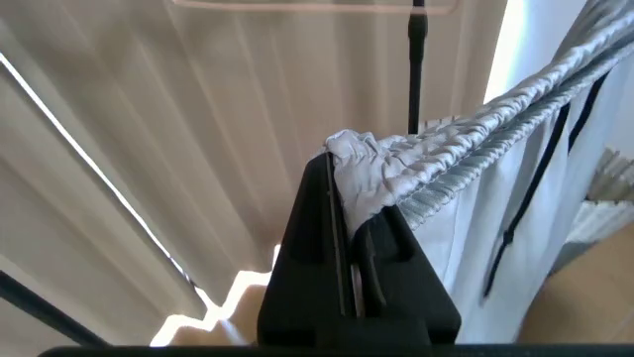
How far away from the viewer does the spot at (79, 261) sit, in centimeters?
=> Roughly 76.9 cm
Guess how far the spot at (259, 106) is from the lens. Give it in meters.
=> Roughly 0.812 m
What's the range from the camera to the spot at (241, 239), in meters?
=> Roughly 1.031 m
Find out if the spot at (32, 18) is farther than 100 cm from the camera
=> No
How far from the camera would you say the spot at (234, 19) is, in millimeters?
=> Roughly 671 mm
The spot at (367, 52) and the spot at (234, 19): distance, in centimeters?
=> Roughly 38.9 cm
